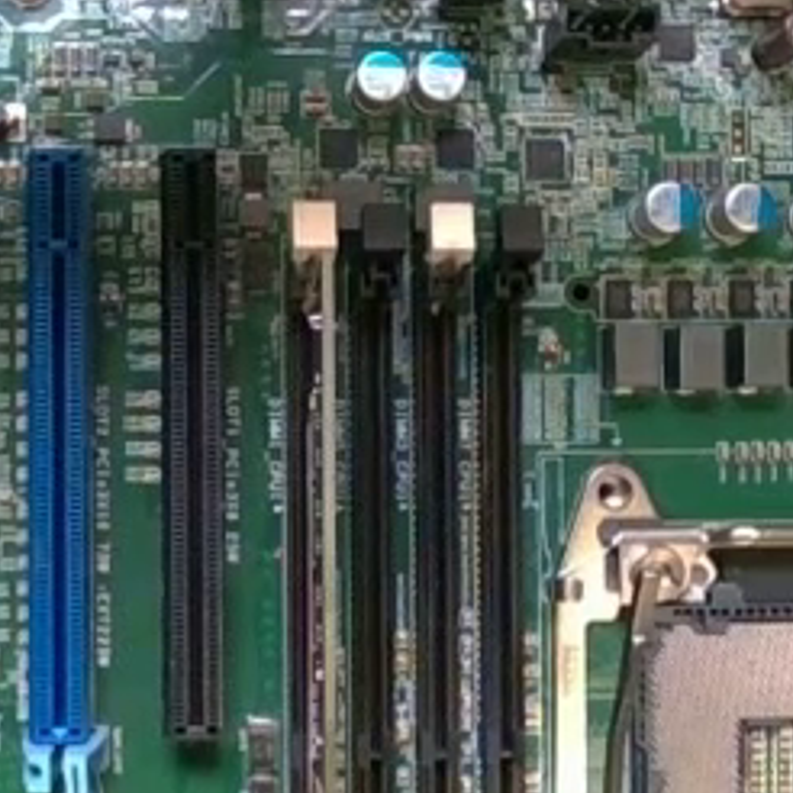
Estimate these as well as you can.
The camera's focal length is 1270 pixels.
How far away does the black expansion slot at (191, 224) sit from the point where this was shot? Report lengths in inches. 7.8 inches.
